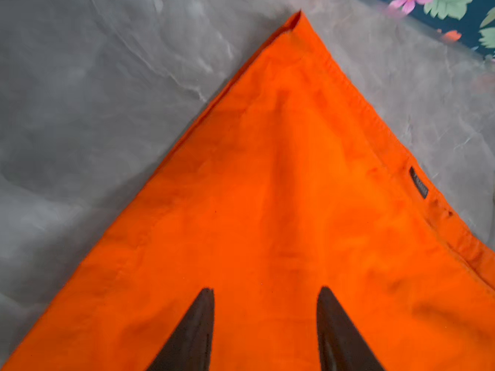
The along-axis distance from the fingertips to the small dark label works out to 0.182 metres.
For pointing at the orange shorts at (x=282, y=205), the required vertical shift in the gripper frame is down.
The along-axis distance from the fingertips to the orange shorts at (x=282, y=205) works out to 0.106 metres.
